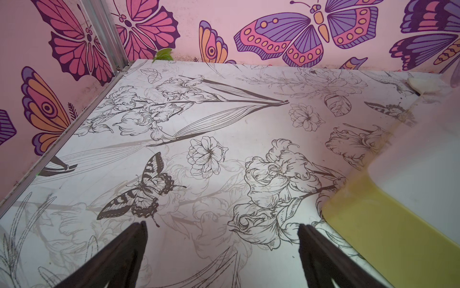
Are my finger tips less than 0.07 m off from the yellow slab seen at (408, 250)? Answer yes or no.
no

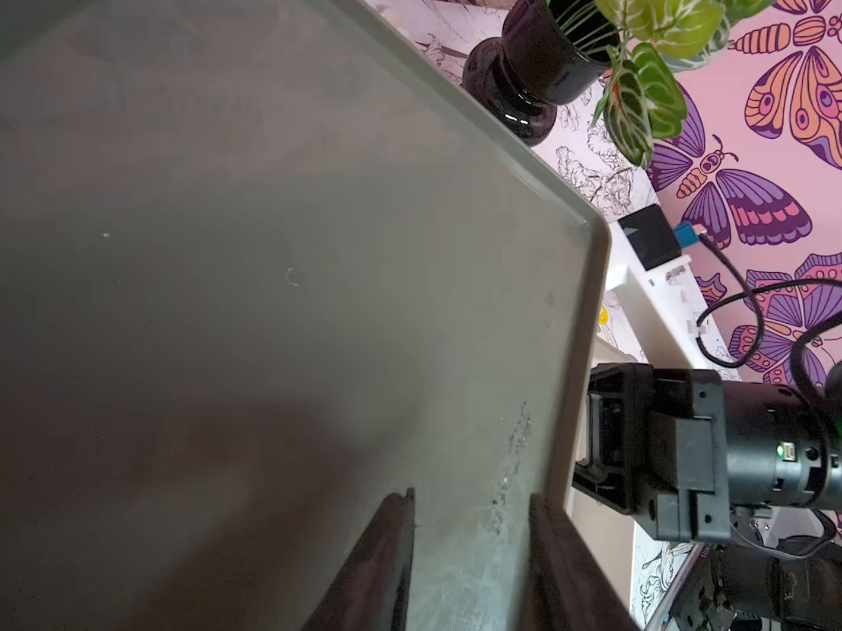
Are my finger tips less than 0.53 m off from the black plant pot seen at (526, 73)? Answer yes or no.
yes

